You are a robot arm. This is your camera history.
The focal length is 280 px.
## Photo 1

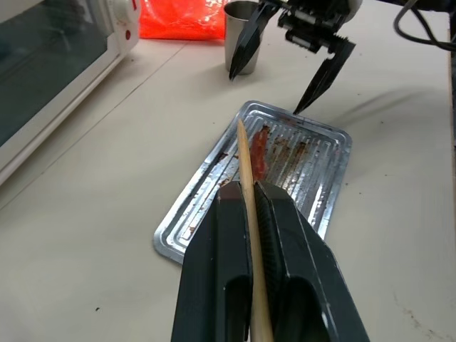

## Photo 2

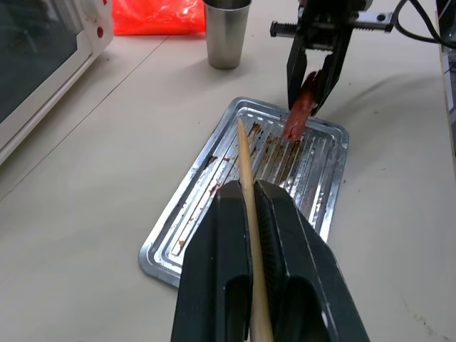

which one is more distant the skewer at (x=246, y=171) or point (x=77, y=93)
point (x=77, y=93)
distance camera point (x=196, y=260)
64 mm
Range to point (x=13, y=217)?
252 mm
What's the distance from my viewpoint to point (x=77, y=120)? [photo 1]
347 mm
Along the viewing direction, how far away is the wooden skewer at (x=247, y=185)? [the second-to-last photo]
95 mm
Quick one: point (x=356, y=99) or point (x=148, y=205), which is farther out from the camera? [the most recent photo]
point (x=356, y=99)
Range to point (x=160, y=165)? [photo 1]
306 mm
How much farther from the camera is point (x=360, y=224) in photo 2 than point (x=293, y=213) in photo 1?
181 mm
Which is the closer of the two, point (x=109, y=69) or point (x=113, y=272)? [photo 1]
point (x=113, y=272)
